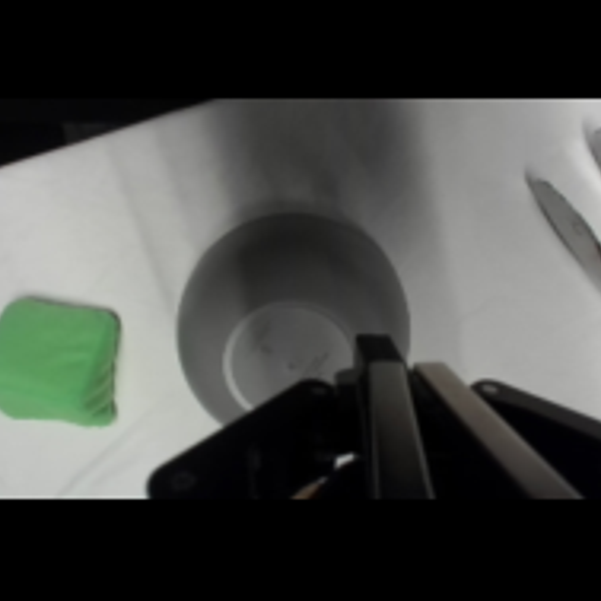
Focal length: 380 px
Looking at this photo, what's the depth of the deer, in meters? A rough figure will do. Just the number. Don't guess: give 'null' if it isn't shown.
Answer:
null
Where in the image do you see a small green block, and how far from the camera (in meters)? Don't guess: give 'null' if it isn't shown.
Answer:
<49, 360>, 0.26 m
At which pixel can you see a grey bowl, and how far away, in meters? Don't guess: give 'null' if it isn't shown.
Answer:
<284, 313>, 0.22 m
